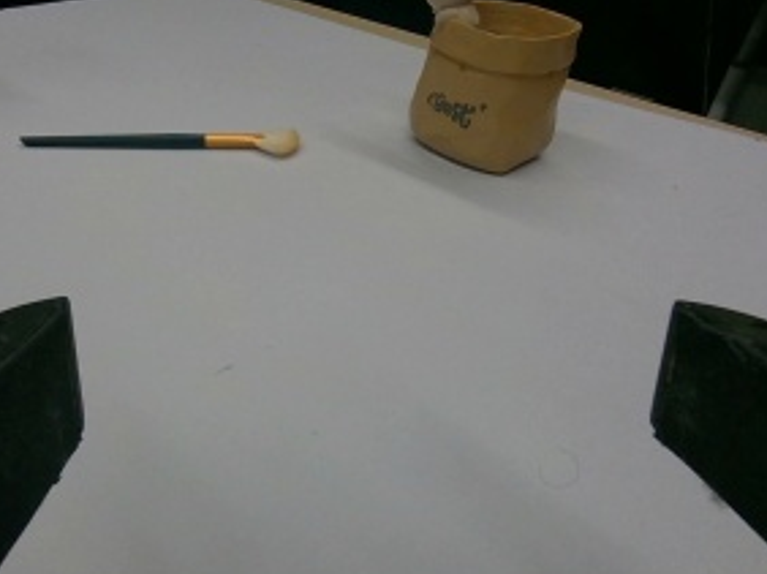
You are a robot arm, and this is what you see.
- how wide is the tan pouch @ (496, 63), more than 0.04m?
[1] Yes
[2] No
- [1]
